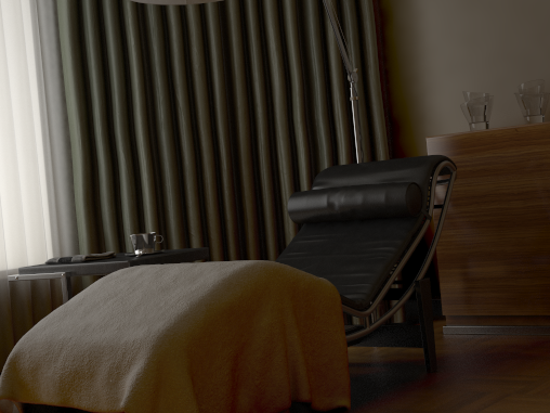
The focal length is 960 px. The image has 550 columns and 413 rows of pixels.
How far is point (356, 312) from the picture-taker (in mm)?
3166

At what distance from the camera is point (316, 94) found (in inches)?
184

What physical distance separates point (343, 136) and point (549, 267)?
4.03ft

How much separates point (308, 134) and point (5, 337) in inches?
66.4

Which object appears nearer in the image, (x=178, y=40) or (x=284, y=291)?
(x=284, y=291)

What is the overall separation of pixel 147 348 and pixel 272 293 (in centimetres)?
46

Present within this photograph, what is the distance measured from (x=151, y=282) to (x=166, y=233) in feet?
5.69

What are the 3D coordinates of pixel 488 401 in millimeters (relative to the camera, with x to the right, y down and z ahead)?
(663, 604, 2942)

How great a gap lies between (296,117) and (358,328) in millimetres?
1365

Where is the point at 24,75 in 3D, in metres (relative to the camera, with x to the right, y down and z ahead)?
(-1.14, -0.60, 4.43)

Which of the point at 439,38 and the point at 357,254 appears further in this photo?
the point at 439,38

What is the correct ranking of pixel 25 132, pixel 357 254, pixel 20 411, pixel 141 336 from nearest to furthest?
pixel 141 336, pixel 20 411, pixel 357 254, pixel 25 132

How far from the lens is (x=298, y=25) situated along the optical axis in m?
4.73

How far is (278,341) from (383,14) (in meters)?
2.60

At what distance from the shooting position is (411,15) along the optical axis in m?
4.79

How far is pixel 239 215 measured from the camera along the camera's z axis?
15.5ft

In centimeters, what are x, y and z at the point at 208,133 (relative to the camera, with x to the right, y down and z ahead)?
(-32, -35, 460)

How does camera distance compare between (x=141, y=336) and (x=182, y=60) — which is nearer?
(x=141, y=336)

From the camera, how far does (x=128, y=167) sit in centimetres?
453

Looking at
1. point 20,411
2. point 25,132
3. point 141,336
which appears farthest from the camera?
point 25,132

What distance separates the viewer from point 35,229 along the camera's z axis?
14.6 feet

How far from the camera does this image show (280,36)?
186 inches

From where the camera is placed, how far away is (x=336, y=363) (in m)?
2.97
